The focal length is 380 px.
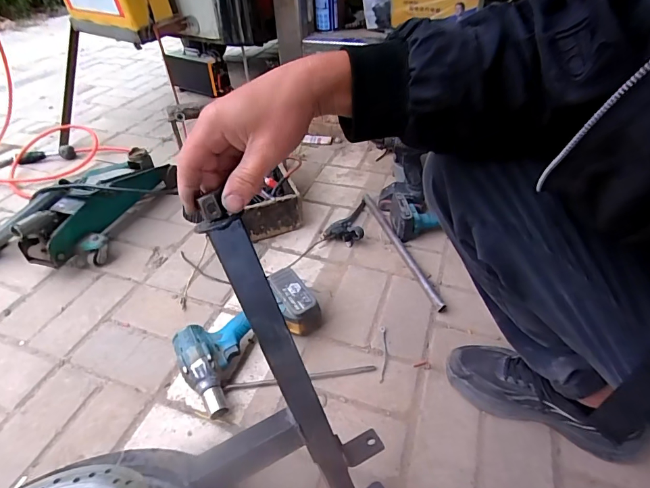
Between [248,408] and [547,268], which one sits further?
[248,408]

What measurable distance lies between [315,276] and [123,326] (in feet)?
1.242

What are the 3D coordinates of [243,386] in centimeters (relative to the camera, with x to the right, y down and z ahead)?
(-13.1, 22.9, 61.8)

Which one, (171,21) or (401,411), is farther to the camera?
(171,21)

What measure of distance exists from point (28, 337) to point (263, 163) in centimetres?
70.0

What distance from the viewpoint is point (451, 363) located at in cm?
59.7

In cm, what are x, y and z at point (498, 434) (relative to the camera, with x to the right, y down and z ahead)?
(25.2, 27.6, 55.5)

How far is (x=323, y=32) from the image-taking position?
1.117 meters

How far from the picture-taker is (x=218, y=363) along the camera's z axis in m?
0.615

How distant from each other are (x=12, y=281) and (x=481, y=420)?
941 millimetres

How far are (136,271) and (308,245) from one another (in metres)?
0.378

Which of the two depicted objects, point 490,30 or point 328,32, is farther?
point 328,32

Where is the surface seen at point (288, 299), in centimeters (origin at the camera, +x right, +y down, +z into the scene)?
(-6.3, 9.5, 65.9)

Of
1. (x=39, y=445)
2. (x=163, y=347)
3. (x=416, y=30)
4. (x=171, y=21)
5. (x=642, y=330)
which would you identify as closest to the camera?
(x=416, y=30)

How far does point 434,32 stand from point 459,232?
185 mm

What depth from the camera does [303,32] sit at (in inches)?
45.13

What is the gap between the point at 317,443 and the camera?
38.0 cm

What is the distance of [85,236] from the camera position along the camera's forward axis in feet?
2.727

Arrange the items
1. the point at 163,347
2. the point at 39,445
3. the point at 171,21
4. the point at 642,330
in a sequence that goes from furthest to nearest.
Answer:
the point at 171,21, the point at 163,347, the point at 39,445, the point at 642,330

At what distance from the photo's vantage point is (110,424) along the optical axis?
22.73 inches

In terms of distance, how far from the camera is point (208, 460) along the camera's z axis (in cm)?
36.2

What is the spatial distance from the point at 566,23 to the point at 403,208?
59.0 cm

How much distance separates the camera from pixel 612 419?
1.210 ft
